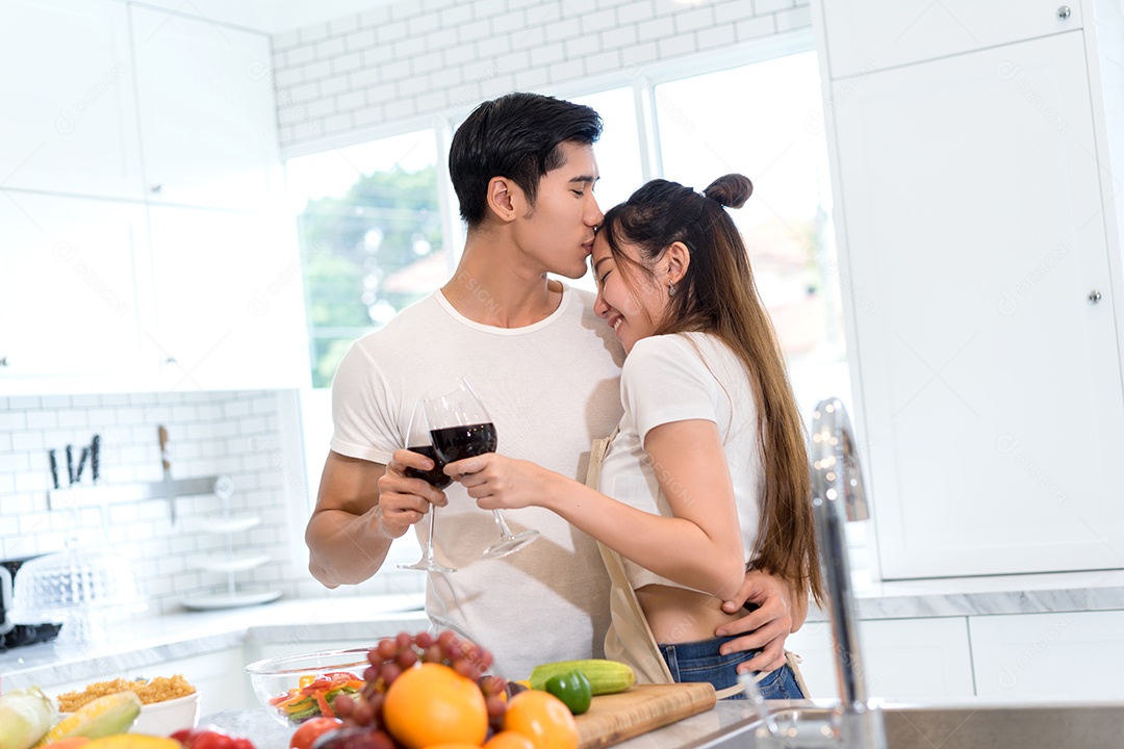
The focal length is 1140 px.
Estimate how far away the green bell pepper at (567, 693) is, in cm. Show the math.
Edges: (549, 678), (587, 711)
Actual size ~ 6.0 cm
Size in pixels = sqrt((587 - 549)**2 + (711 - 678)**2) = 50 px
Distance = focal length * actual size / size in pixels = 1140 * 6.0 / 50 = 136.8 cm
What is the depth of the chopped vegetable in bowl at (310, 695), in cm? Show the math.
Edges: (268, 703), (363, 685)
Actual size ~ 12.6 cm
Size in pixels = sqrt((363 - 268)**2 + (703 - 685)**2) = 97 px
Distance = focal length * actual size / size in pixels = 1140 * 12.6 / 97 = 148.1 cm
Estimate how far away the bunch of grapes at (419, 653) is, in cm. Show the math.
Edges: (333, 704), (507, 699)
Actual size ~ 17.9 cm
Size in pixels = sqrt((507 - 333)**2 + (704 - 699)**2) = 174 px
Distance = focal length * actual size / size in pixels = 1140 * 17.9 / 174 = 117.3 cm
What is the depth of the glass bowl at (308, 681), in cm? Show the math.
Edges: (250, 680), (369, 665)
Actual size ~ 16.5 cm
Size in pixels = sqrt((369 - 250)**2 + (680 - 665)**2) = 120 px
Distance = focal length * actual size / size in pixels = 1140 * 16.5 / 120 = 156.8 cm
